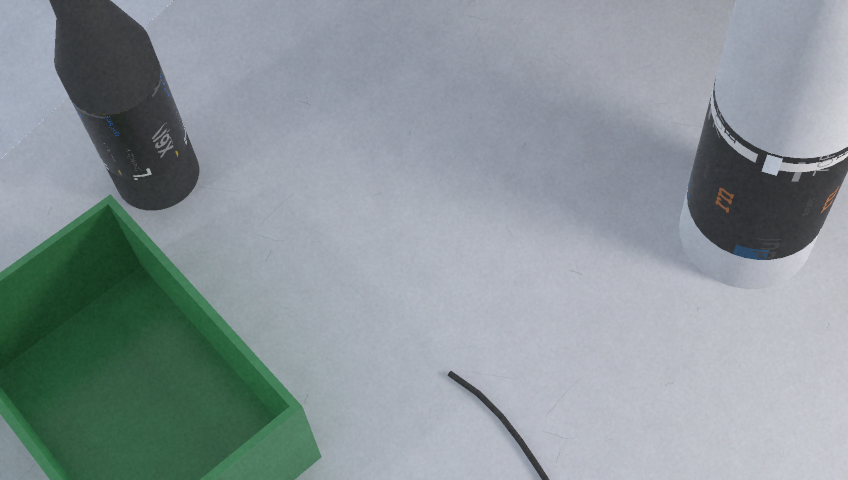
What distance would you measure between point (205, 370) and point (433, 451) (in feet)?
0.518

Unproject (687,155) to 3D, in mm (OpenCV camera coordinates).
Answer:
(185, -59, 845)

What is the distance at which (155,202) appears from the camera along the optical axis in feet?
2.747

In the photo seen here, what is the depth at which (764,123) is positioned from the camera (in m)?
0.642

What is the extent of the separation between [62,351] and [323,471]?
19.5 cm

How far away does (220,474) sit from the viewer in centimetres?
66.1

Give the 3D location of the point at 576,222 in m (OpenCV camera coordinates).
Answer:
(0.104, -0.012, 0.823)

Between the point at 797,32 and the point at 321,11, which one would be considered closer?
the point at 797,32

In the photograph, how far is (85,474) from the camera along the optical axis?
2.458 ft

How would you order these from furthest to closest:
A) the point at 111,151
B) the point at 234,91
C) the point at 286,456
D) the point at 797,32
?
the point at 234,91, the point at 111,151, the point at 286,456, the point at 797,32

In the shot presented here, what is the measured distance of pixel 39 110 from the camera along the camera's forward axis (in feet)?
5.891

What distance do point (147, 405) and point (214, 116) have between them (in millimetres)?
228

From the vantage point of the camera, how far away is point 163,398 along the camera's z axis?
772 millimetres

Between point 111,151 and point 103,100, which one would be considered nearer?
point 103,100

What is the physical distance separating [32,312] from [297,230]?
182 millimetres

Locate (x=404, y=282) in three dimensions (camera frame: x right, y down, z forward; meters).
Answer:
(-0.013, 0.028, 0.807)

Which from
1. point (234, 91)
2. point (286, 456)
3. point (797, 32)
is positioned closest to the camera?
point (797, 32)

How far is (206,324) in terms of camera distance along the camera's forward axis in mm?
743

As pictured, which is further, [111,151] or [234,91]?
[234,91]

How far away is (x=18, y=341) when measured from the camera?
78.1 centimetres

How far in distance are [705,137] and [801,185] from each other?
6.4cm

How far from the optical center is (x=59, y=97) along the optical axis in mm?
1806

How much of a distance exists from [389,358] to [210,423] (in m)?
0.121
